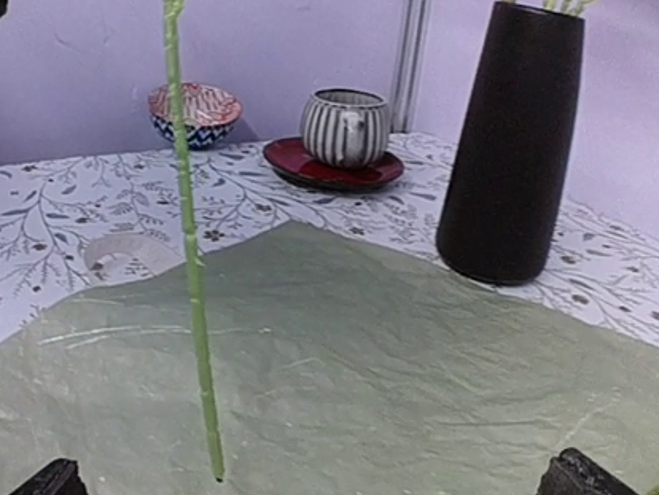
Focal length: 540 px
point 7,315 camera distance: 0.30 metres
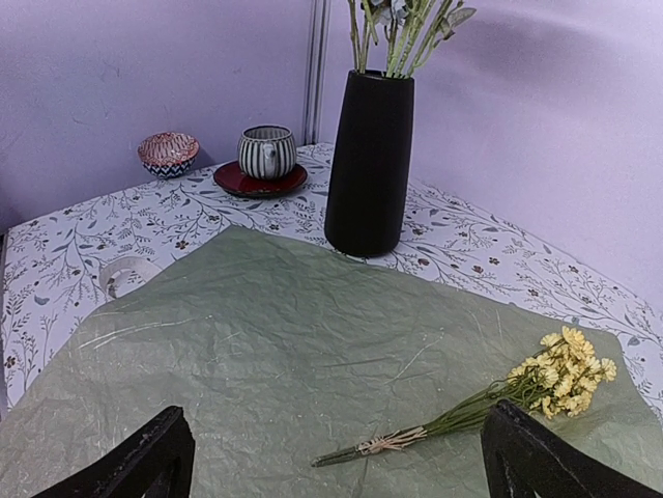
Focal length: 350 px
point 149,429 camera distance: 0.08 metres
